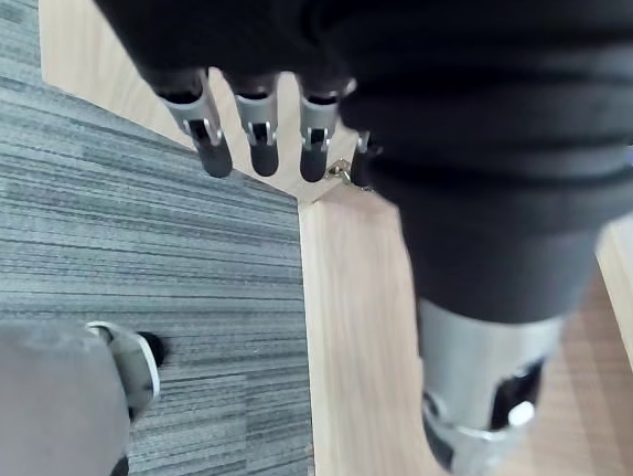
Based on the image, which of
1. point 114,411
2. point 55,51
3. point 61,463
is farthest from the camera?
point 55,51

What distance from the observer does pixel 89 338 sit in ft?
0.39

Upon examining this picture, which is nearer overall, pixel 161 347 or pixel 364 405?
pixel 161 347

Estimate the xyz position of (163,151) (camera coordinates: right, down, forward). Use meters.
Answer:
(-0.248, -0.140, 0.542)

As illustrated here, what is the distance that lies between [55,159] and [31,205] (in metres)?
0.07

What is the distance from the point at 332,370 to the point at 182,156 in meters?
0.43

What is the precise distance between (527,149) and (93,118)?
1.978ft

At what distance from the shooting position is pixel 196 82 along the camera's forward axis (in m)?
0.10

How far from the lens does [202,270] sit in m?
0.52

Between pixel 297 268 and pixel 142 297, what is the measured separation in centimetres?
26.2

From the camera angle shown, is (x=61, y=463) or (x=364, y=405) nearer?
(x=61, y=463)

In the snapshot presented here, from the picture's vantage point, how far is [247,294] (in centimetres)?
55.1

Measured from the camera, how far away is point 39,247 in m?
0.41

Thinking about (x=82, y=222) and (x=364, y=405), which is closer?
(x=82, y=222)

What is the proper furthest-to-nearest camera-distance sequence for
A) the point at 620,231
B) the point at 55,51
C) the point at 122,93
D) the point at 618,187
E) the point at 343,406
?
the point at 343,406
the point at 122,93
the point at 55,51
the point at 620,231
the point at 618,187

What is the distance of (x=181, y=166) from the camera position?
552 mm

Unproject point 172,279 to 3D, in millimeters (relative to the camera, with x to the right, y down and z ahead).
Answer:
(-212, 61, 490)

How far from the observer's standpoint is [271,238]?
2.004 ft

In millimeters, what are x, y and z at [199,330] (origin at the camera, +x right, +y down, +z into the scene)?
(-174, 136, 490)

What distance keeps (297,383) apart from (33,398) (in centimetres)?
51.4

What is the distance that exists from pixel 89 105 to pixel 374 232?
528 mm

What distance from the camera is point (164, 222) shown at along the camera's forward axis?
50.8 centimetres

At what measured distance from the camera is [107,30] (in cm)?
34.6
